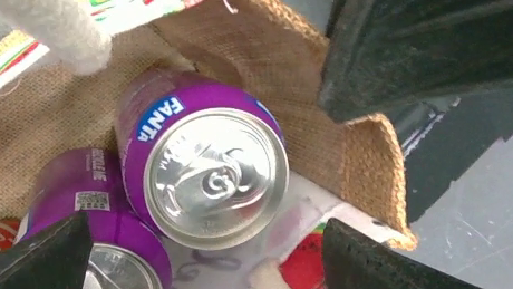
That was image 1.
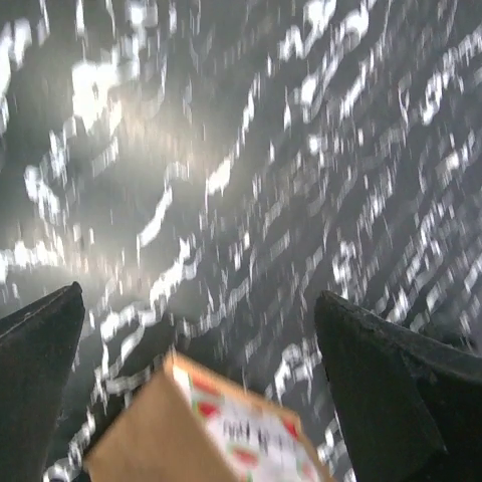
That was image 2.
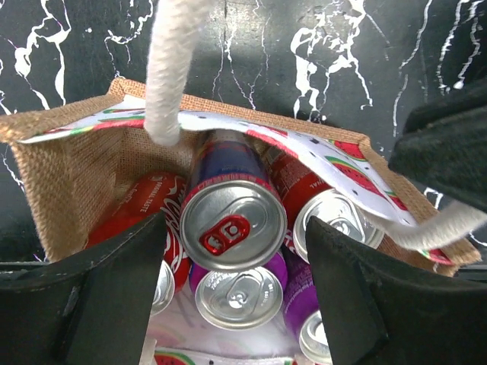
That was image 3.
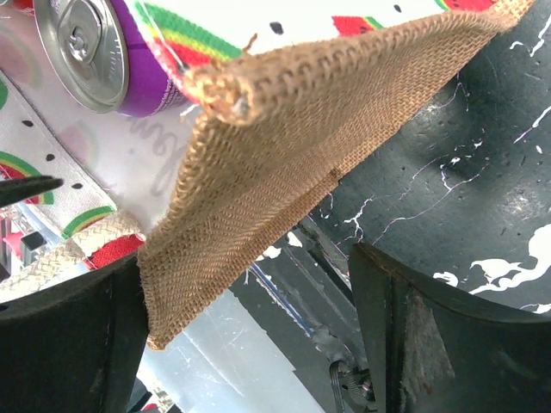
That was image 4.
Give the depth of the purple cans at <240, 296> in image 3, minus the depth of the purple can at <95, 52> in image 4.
5.3 cm
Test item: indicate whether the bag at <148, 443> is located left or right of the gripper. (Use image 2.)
Left
